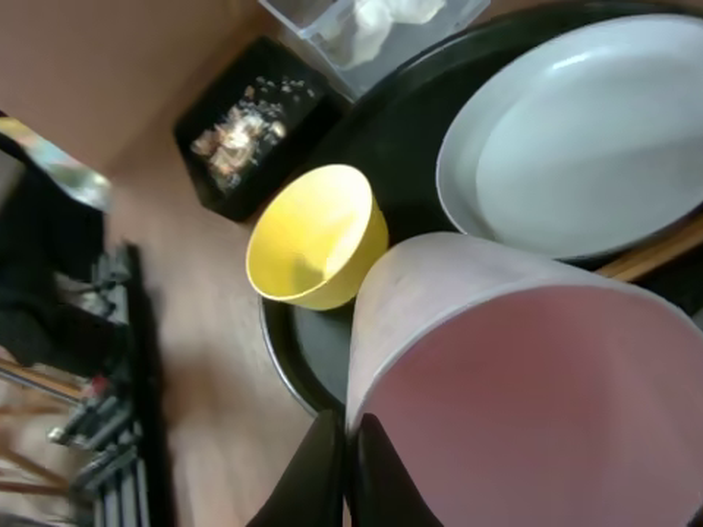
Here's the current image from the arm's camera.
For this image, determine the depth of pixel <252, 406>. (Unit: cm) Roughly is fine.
37 cm
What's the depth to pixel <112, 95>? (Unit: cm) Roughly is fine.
84 cm
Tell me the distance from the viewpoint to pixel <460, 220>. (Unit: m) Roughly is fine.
0.32 m
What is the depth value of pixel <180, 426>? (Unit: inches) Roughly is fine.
16 in
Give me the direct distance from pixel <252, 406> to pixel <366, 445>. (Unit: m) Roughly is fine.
0.32 m
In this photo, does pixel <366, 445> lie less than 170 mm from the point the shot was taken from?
yes
